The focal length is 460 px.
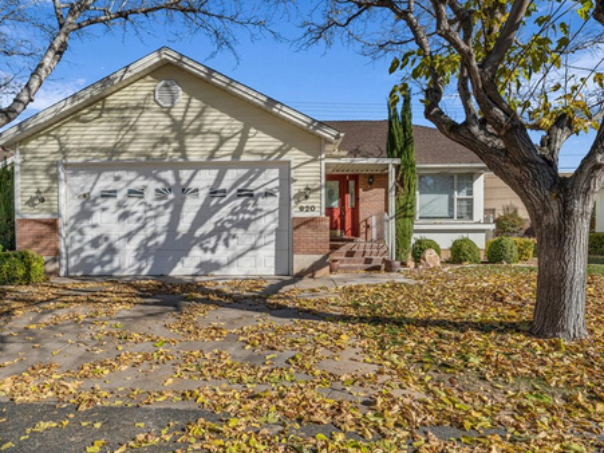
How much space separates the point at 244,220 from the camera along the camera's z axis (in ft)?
36.7

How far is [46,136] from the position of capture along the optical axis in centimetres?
1099

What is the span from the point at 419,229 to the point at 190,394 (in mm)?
13340

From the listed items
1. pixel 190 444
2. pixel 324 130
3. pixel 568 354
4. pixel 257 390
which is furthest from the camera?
pixel 324 130

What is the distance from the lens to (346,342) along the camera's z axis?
18.9 feet

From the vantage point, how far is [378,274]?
1163 centimetres

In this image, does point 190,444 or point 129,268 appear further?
point 129,268

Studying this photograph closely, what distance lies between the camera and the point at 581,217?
5.45 metres

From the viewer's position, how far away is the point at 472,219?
16.8 metres

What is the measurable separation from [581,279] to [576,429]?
2.44m

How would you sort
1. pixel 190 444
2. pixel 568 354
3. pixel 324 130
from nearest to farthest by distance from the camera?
pixel 190 444
pixel 568 354
pixel 324 130

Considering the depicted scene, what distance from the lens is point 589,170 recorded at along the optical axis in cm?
534

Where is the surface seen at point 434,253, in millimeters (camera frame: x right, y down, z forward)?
(3787, 805, 13471)

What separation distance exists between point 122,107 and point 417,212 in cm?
1042

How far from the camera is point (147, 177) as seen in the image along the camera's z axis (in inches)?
436

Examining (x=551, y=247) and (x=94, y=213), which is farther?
(x=94, y=213)

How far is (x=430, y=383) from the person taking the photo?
14.7 ft

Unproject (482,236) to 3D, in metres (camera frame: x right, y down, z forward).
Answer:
(6.37, 0.38, 16.72)

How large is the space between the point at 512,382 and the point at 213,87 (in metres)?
9.18

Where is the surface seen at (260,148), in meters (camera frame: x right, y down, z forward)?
(-1.01, -1.87, 11.15)

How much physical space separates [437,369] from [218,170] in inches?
304

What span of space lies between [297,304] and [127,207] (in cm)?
548

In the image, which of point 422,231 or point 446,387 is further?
point 422,231
